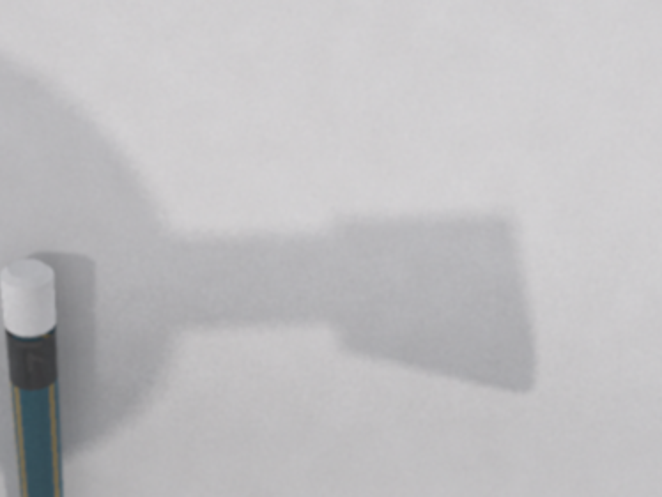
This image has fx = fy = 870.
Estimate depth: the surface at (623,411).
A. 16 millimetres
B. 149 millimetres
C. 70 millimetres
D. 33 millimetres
B.

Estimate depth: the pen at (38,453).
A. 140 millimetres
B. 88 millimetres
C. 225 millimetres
A.

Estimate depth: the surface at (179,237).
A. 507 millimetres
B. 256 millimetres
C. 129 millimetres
C.

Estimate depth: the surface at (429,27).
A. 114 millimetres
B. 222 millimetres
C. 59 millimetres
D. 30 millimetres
A.

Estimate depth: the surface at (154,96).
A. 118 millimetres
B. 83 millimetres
A.

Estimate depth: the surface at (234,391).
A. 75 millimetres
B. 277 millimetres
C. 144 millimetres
C.

